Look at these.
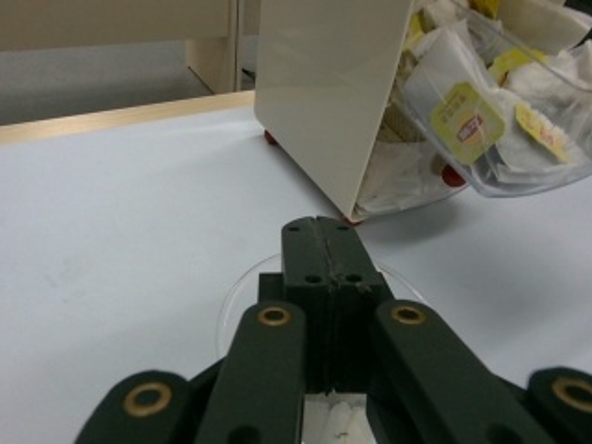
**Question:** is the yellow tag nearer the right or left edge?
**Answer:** right

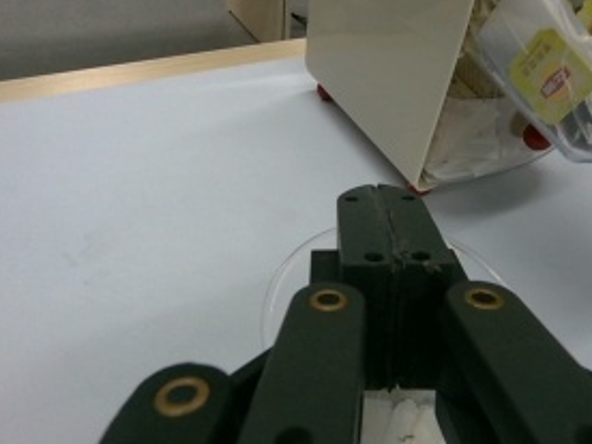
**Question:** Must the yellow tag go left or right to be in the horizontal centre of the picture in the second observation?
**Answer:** left

